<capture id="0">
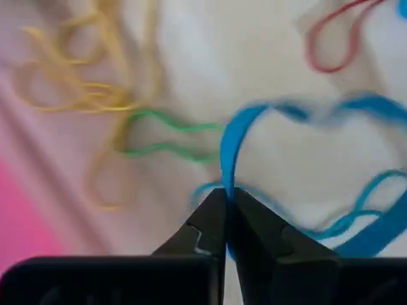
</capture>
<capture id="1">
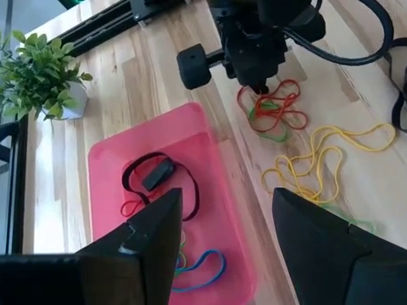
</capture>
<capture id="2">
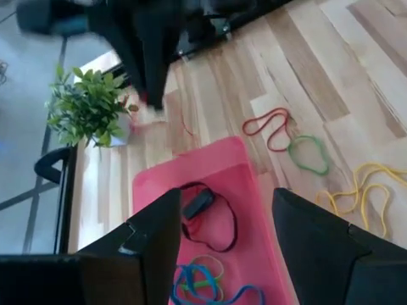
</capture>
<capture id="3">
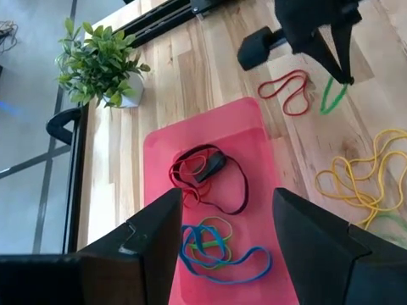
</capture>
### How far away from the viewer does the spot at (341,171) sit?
Roughly 0.349 m.

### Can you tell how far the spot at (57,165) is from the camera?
It's about 2.166 m away.

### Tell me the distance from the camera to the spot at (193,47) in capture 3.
It's about 0.572 m away.

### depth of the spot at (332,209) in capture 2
Approximately 0.354 m.

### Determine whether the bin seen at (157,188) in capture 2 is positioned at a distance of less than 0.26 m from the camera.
No

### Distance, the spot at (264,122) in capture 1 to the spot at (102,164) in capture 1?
Close to 0.259 m.

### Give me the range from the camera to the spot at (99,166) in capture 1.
Around 0.425 m.

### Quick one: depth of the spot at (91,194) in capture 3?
That's 0.535 m.

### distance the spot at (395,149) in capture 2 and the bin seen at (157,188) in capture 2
Looks like 0.357 m.

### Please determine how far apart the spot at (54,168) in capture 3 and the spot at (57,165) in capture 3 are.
approx 0.048 m

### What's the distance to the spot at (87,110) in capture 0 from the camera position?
The depth is 0.185 m.

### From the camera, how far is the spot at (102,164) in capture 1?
Its depth is about 0.434 m.

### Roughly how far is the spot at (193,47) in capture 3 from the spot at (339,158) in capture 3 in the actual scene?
Looks like 0.370 m.

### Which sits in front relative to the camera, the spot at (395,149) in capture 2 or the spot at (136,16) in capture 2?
The spot at (136,16) in capture 2 sits closer.

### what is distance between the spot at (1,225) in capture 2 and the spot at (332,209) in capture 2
approx 2.623 m

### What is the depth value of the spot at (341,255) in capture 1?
Looks like 0.062 m.

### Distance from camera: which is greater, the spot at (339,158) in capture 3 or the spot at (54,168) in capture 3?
Farther: the spot at (54,168) in capture 3

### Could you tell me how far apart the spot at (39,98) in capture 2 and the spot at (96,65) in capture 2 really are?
Just about 2.640 m.

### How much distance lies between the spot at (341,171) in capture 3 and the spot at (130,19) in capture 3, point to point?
About 0.645 m apart.

